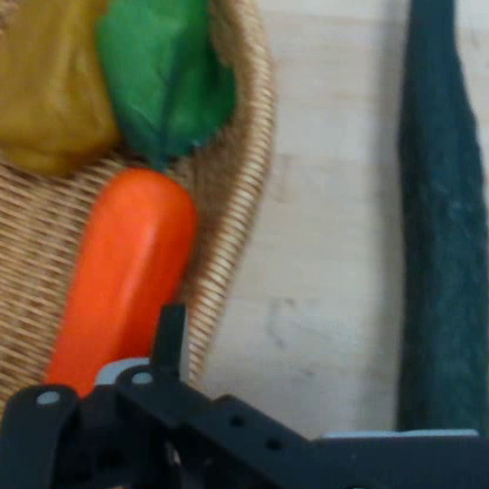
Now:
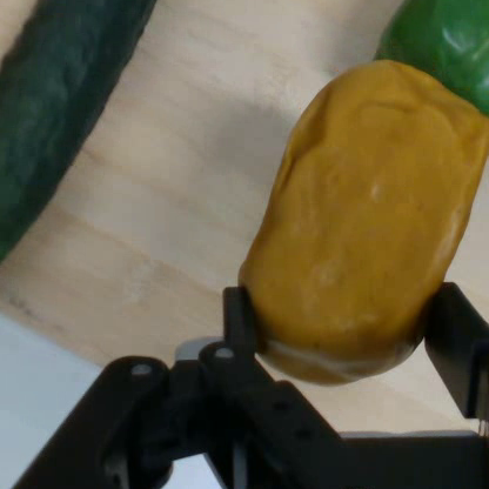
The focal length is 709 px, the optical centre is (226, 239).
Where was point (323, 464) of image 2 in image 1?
on the gripper
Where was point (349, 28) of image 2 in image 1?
out of view
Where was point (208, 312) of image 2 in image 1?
out of view
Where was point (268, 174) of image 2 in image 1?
out of view
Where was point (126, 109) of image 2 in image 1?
out of view
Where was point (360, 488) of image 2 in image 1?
on the gripper
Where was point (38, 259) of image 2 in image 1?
out of view
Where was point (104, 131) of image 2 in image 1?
out of view
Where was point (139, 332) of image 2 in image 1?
out of view
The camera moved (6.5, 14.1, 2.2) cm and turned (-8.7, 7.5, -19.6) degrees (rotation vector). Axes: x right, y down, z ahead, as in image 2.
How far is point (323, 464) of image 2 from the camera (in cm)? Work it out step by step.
Match in image 1: it moves with the camera, so can't triangulate
Depth by eye ≈ 10.0 cm
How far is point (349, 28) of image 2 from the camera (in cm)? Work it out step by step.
Match in image 1: out of view, so can't triangulate
Depth by eye ≈ 29.5 cm
